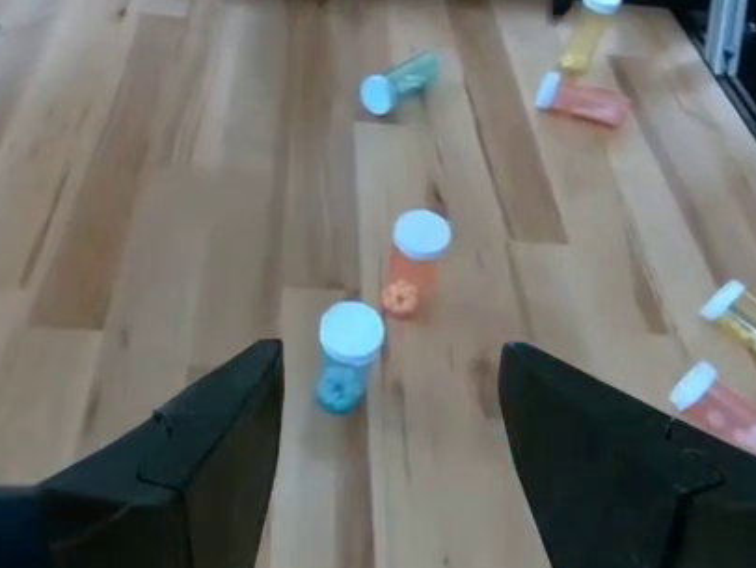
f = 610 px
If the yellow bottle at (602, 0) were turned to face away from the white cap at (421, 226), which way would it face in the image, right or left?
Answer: Right.
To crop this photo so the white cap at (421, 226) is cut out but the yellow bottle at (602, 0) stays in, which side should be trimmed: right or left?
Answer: Left.
